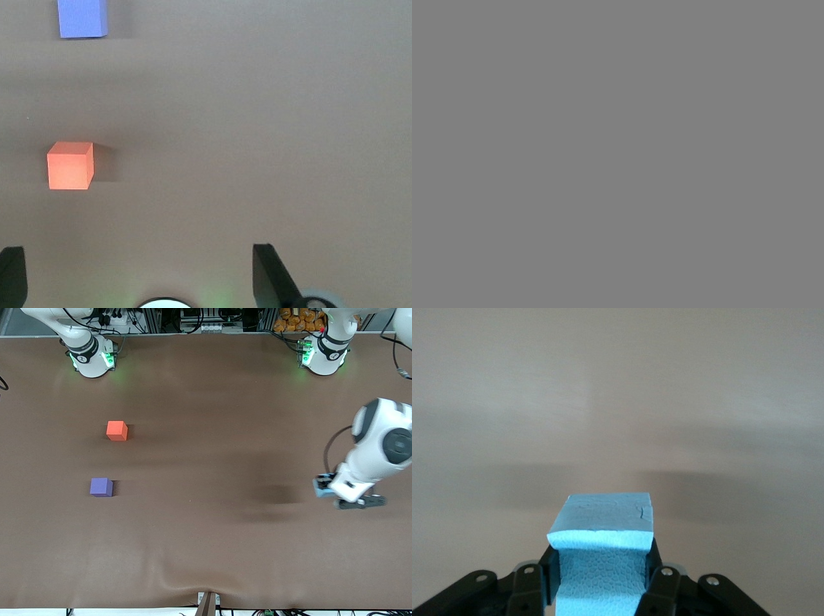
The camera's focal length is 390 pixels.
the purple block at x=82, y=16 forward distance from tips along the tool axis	404 millimeters.
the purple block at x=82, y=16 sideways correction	Left 103 millimeters.
